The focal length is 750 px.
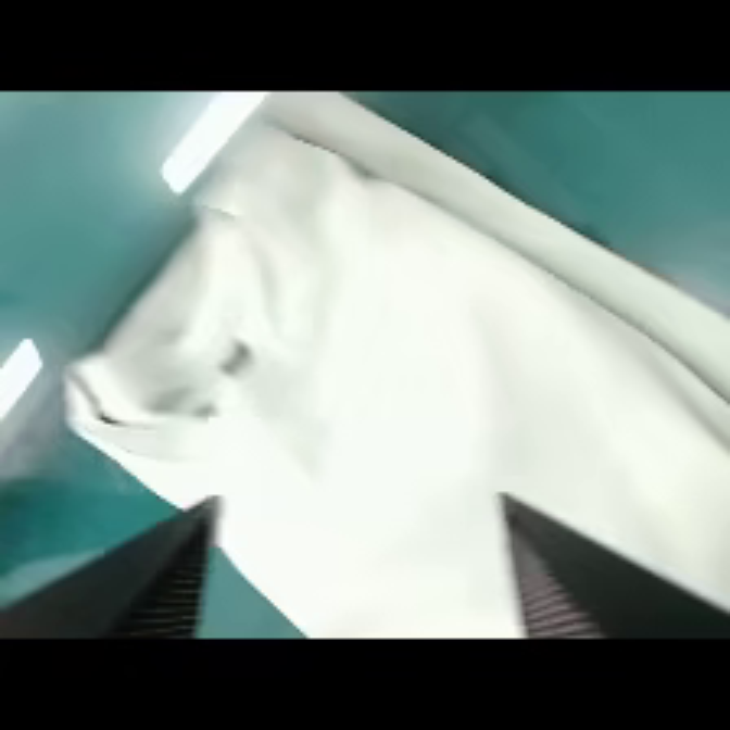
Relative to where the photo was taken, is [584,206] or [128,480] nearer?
[584,206]

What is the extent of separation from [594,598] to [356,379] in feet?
0.715

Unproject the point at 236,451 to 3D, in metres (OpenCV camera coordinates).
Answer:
(-0.039, 0.022, 0.358)

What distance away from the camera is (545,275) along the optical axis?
291 millimetres

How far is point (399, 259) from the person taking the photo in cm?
32.2

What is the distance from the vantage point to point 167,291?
1.283 ft

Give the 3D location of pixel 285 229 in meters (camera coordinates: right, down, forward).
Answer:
(-0.015, -0.081, 0.343)

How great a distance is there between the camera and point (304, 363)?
341 mm

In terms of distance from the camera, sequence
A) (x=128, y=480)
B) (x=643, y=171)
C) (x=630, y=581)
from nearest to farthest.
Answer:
(x=630, y=581) → (x=643, y=171) → (x=128, y=480)

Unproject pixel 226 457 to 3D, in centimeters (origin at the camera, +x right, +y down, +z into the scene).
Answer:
(-4.4, 2.5, 36.0)

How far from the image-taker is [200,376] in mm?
372

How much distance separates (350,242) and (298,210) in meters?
0.031

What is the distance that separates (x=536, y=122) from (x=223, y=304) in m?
0.160

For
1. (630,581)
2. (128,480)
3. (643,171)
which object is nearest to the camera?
(630,581)

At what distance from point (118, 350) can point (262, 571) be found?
0.148m

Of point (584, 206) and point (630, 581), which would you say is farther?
point (584, 206)

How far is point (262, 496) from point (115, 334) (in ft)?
0.447

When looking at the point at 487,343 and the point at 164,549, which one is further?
the point at 487,343

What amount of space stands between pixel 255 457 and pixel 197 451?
3.6 centimetres

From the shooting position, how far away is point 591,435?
276 mm

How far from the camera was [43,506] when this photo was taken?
45.5 cm

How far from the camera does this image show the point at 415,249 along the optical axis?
1.044 feet

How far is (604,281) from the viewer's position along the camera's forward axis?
0.275 m
